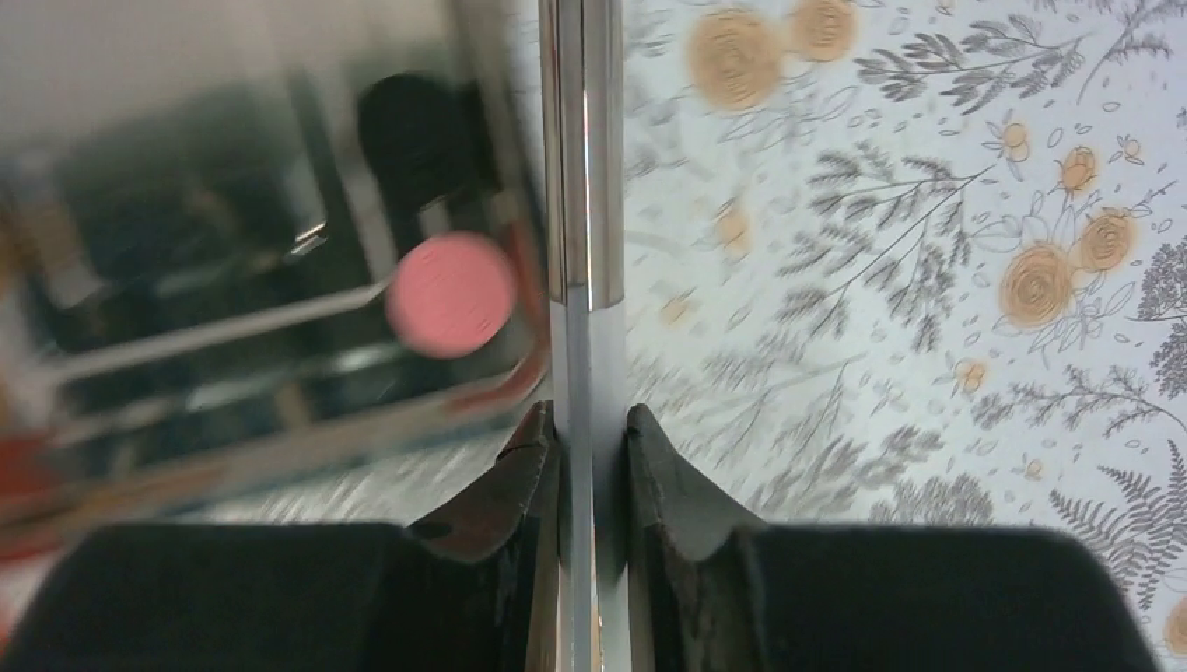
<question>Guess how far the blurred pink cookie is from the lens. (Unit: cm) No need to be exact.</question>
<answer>Approx. 23 cm</answer>
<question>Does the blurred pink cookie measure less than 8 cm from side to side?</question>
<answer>Yes</answer>
